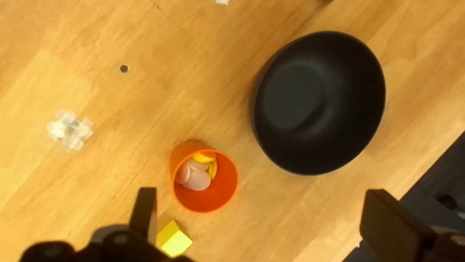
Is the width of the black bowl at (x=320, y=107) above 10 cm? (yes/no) yes
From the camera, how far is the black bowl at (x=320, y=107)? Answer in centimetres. roughly 51.9 cm
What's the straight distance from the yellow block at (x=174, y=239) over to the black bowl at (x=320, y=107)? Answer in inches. roughly 10.4 in
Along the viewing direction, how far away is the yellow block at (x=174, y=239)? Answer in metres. roughly 0.510 m
